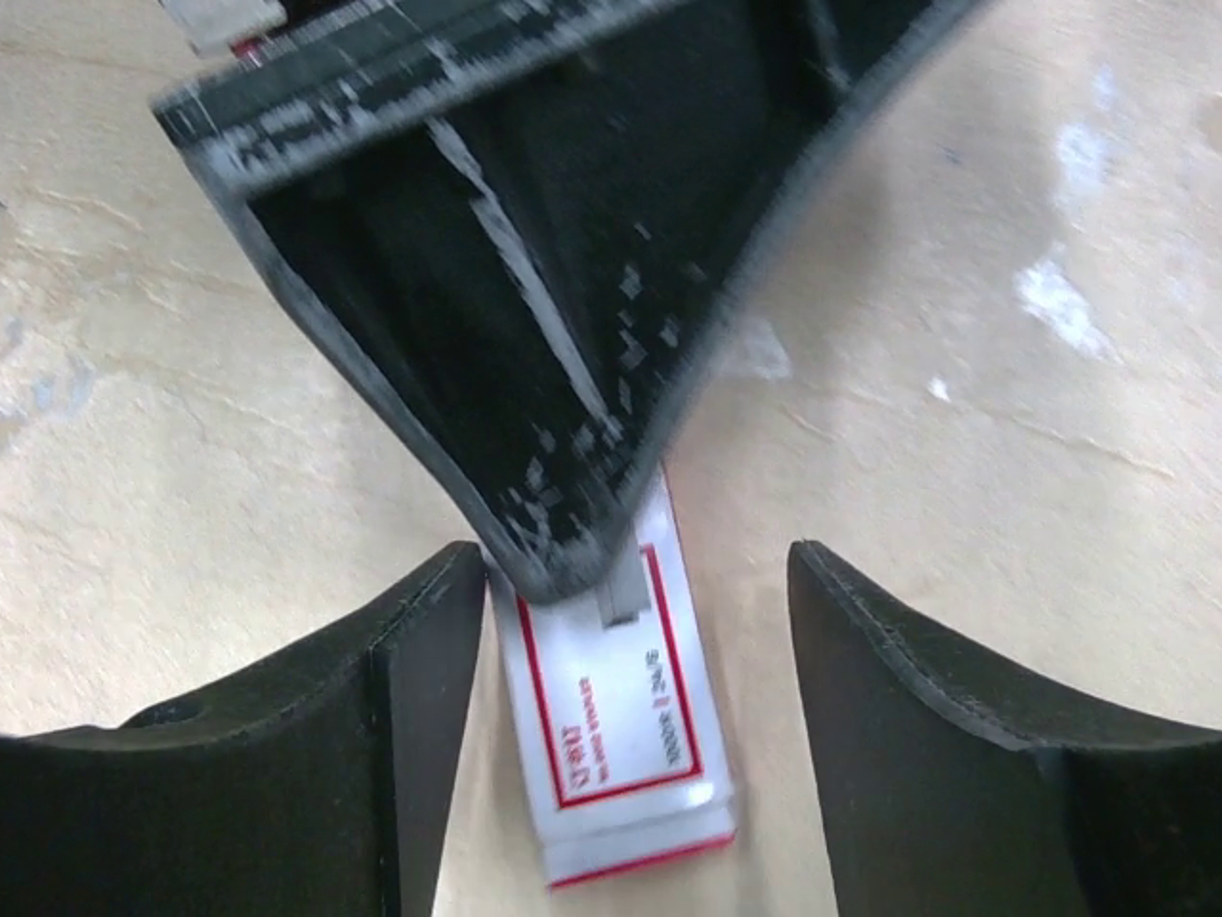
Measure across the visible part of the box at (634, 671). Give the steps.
Real span ≈ 3.6 cm
Edge pixels: (513, 700), (703, 656)
Span in pixels = √((703 - 513)² + (700 - 656)²) = 195 px
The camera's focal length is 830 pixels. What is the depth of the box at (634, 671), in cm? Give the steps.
Distance = focal length × real span / span in pixels = 830 × 3.6 / 195 = 15.3 cm
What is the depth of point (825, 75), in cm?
8.8
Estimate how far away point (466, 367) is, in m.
0.11
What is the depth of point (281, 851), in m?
0.07
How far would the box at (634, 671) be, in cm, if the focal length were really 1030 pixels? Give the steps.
Distance = focal length × real span / span in pixels = 1030 × 3.6 / 195 = 19.0 cm
